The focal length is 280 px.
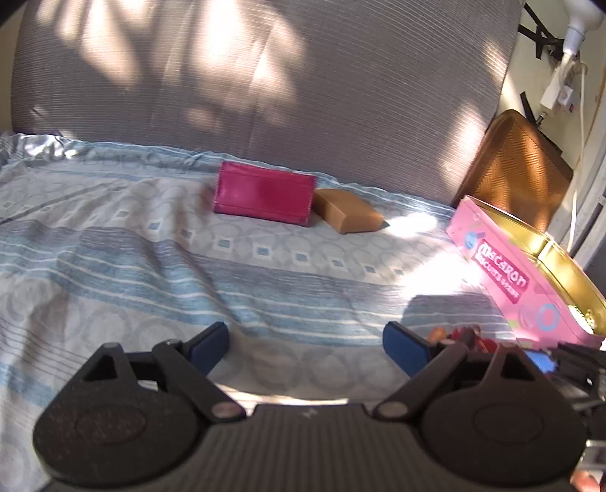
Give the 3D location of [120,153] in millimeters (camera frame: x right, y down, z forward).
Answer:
(-246, -139, 288)

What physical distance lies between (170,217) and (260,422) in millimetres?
211

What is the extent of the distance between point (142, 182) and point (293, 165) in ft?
0.658

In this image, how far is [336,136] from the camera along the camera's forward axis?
0.354 m

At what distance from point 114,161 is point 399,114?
1.280ft

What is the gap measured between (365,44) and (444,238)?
30.1 centimetres

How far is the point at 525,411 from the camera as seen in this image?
47 mm

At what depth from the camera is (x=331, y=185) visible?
370 mm

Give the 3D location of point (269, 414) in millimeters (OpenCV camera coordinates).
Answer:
(-9, 36, 58)

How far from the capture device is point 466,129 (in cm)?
36.1

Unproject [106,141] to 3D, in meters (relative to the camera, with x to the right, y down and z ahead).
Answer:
(-0.285, -0.167, 0.293)

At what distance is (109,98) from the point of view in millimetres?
256

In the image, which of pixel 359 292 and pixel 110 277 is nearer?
pixel 110 277

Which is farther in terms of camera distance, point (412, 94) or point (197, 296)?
point (412, 94)

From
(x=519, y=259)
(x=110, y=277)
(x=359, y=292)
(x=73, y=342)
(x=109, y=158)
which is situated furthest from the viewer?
(x=109, y=158)

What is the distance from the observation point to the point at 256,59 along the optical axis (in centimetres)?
27.3

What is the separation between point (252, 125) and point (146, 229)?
20.4cm

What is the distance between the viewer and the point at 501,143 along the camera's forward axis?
1.192ft

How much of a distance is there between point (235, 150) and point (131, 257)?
22.6cm

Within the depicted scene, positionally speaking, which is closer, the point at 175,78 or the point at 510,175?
the point at 175,78

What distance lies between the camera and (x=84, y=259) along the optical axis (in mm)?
155

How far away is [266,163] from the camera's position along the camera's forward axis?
35.3 centimetres

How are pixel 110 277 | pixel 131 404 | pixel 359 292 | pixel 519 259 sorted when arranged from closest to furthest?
pixel 131 404 → pixel 110 277 → pixel 359 292 → pixel 519 259
